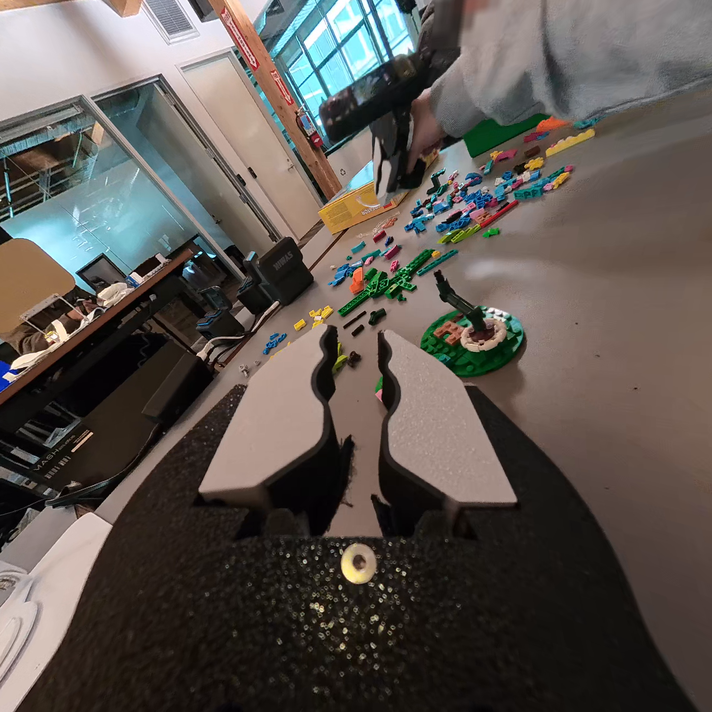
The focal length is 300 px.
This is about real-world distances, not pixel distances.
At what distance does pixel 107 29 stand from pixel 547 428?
5254 mm

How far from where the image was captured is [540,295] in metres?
0.22

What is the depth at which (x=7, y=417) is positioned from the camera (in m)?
1.15

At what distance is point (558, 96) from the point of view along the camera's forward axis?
0.899 ft

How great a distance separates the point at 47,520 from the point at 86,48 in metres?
4.76

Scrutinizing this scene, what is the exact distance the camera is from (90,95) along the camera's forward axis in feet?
9.82

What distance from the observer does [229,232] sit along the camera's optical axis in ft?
16.11

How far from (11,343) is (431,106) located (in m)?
1.97

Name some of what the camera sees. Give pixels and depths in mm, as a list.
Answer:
- small dark brick (353, 359): 280 mm
- round green build (477, 346): 188 mm
- dark stalk (456, 302): 191 mm

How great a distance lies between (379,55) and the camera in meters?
4.38

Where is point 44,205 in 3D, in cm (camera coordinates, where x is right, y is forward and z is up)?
(-296.8, 284.8, 143.4)

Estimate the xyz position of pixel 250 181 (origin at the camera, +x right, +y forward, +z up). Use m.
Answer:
(-1.496, 4.220, 2.460)

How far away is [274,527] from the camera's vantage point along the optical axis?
57 mm

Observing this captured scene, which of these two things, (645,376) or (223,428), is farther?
(645,376)

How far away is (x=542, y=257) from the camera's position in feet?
0.81

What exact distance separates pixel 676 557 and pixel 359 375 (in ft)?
0.66

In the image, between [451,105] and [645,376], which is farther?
[451,105]

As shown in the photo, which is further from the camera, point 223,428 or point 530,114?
point 530,114
